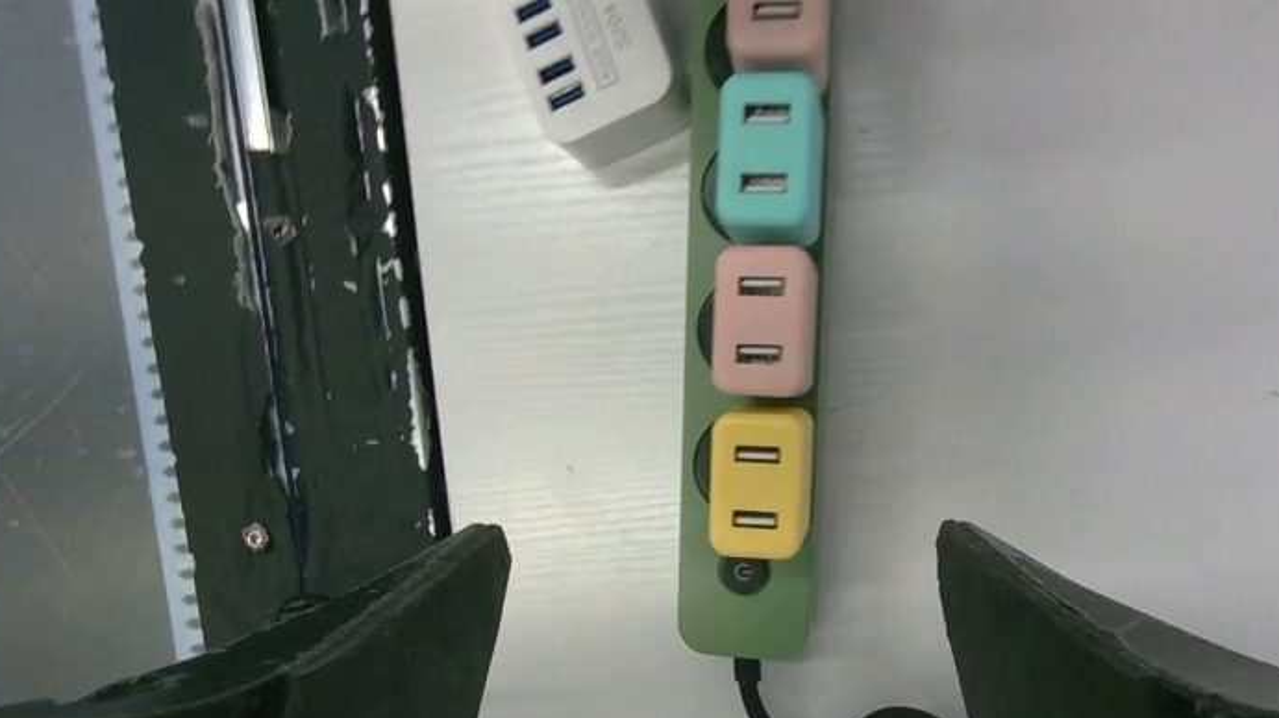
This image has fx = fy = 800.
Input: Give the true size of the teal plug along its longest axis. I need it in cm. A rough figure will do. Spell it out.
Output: Four centimetres
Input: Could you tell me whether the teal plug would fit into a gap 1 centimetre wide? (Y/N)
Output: N
